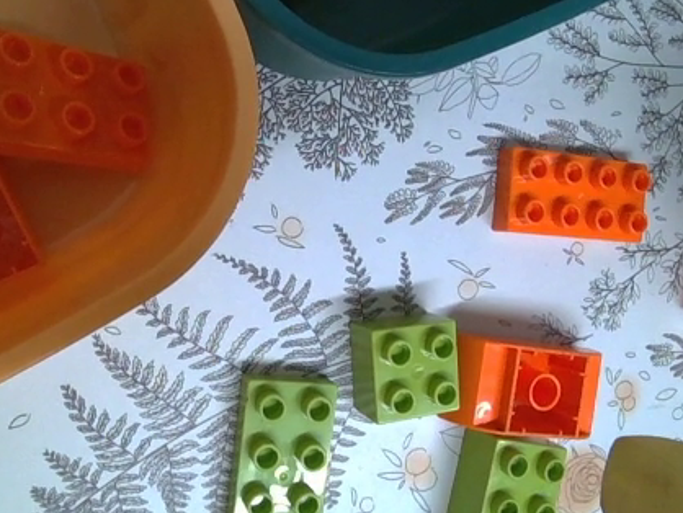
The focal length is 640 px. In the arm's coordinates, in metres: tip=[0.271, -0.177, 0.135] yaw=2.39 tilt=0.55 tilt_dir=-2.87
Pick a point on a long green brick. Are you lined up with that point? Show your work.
Long green brick: pixel (278, 471)
Spot straight below the gripper: (177, 346)
Offset right in the image ≈ 0.032 m
Offset up in the image ≈ -0.043 m
Image right, in the arm's axes = (cos(yaw), sin(yaw)) = (cos(2.39), sin(2.39)) = (-0.731, 0.683)
Image up, in the arm's axes = (-sin(yaw), cos(yaw)) = (-0.683, -0.731)
Move = offset right × image right + offset up × image up = 0.032 × (-0.731, 0.683) + (-0.043) × (-0.683, -0.731) = (0.006, 0.053) m
Goal = tip + move = (0.271, -0.177) + (0.006, 0.053) = (0.277, -0.124) m
Length of the move = √(0.006² + 0.053²) = 0.053 m
Lined up (within 0.02 m)? 0.053 ≥ 0.02, so no
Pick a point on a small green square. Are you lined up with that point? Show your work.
Small green square: pixel (404, 366)
Spot straight below the gripper: (177, 346)
Offset right in the image ≈ 0.070 m
Offset up in the image ≈ -0.008 m
Image right, in the arm's axes = (cos(yaw), sin(yaw)) = (cos(2.39), sin(2.39)) = (-0.731, 0.683)
Image up, in the arm's axes = (-sin(yaw), cos(yaw)) = (-0.683, -0.731)
Move = offset right × image right + offset up × image up = 0.070 × (-0.731, 0.683) + (-0.008) × (-0.683, -0.731) = (-0.046, 0.054) m
Goal = tip + move = (0.271, -0.177) + (-0.046, 0.054) = (0.225, -0.123) m
Length of the move = √((-0.046)² + 0.054²) = 0.071 m
Lined up (within 0.02 m)? 0.071 ≥ 0.02, so no
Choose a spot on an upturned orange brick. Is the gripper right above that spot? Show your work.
Upturned orange brick: pixel (535, 388)
Spot straight below the gripper: (177, 346)
Offset right in the image ≈ 0.127 m
Offset up in the image ≈ -0.021 m
Image right, in the arm's axes = (cos(yaw), sin(yaw)) = (cos(2.39), sin(2.39)) = (-0.731, 0.683)
Image up, in the arm's axes = (-sin(yaw), cos(yaw)) = (-0.683, -0.731)
Move = offset right × image right + offset up × image up = 0.127 × (-0.731, 0.683) + (-0.021) × (-0.683, -0.731) = (-0.078, 0.102) m
Goal = tip + move = (0.271, -0.177) + (-0.078, 0.102) = (0.193, -0.075) m
Length of the move = √((-0.078)² + 0.102²) = 0.128 m
Lined up (within 0.02 m)? 0.128 ≥ 0.02, so no
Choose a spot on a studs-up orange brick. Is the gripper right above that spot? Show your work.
Studs-up orange brick: pixel (572, 190)
Spot straight below the gripper: (177, 346)
Offset right in the image ≈ 0.148 m
Offset up in the image ≈ 0.051 m
Image right, in the arm's axes = (cos(yaw), sin(yaw)) = (cos(2.39), sin(2.39)) = (-0.731, 0.683)
Image up, in the arm's axes = (-sin(yaw), cos(yaw)) = (-0.683, -0.731)
Move = offset right × image right + offset up × image up = 0.148 × (-0.731, 0.683) + 0.051 × (-0.683, -0.731) = (-0.143, 0.064) m
Goal = tip + move = (0.271, -0.177) + (-0.143, 0.064) = (0.128, -0.113) m
Length of the move = √((-0.143)² + 0.064²) = 0.157 m
Lined up (within 0.02 m)? 0.157 ≥ 0.02, so no
